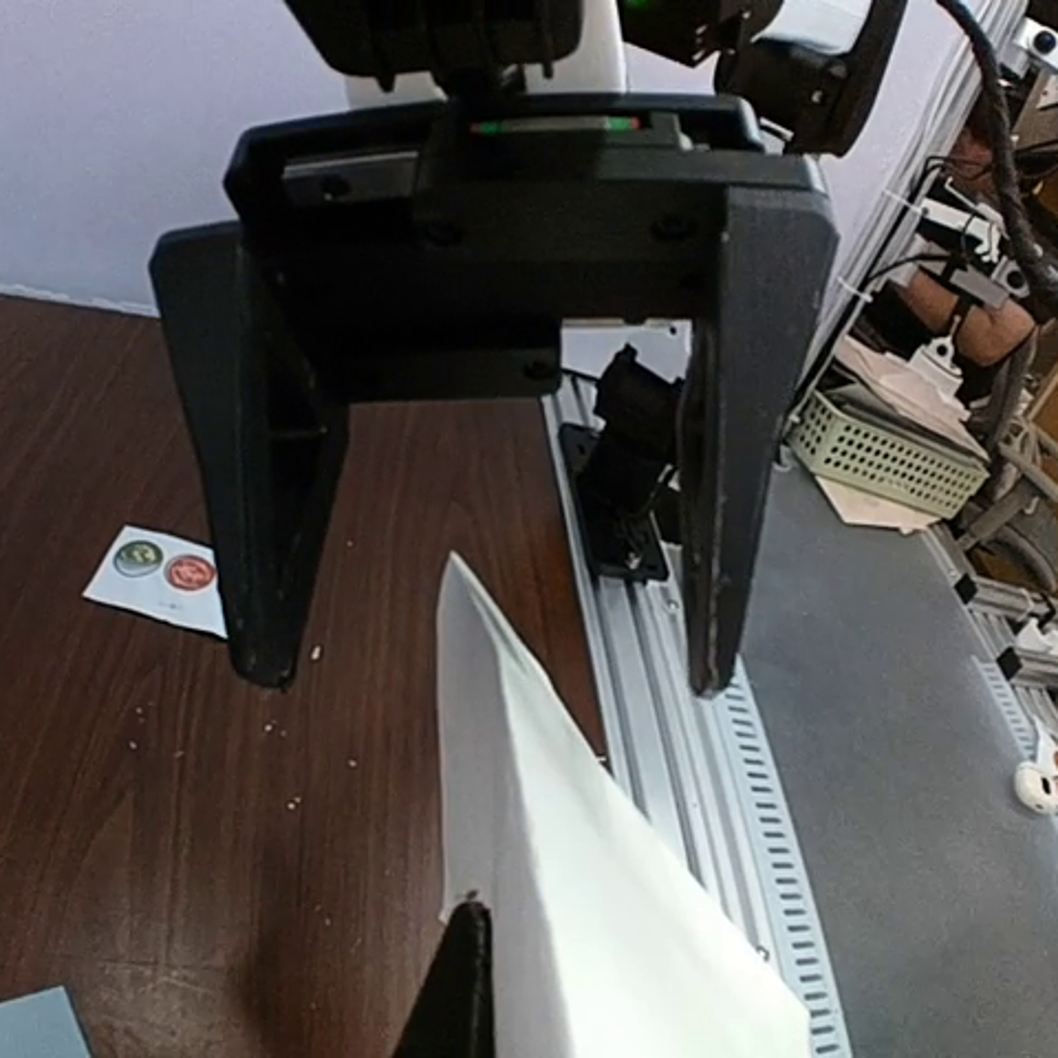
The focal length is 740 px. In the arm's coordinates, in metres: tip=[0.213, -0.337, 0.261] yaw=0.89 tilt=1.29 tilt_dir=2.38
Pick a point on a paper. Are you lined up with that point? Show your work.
Paper: pixel (153, 574)
Going straight down, the gripper lands: below the picture
Gap right in the picture ≈ -0.155 m
Gap up in the picture ≈ 0.280 m
Picture right, in the arm's axes = (cos(yaw), sin(yaw)) = (cos(0.89), sin(0.89)) = (0.629, 0.777)
Picture up, in the arm's axes = (-sin(yaw), cos(yaw)) = (-0.777, 0.629)
Move = gap right × picture right + gap up × picture up = -0.155 × (0.629, 0.777) + 0.280 × (-0.777, 0.629) = (-0.315, 0.056) m
Goal = tip + move = (0.213, -0.337) + (-0.315, 0.056) = (-0.102, -0.281) m
Length of the move = √((-0.315)² + 0.056²) = 0.320 m
Lined up (within 0.02 m)? 0.320 ≥ 0.02, so no
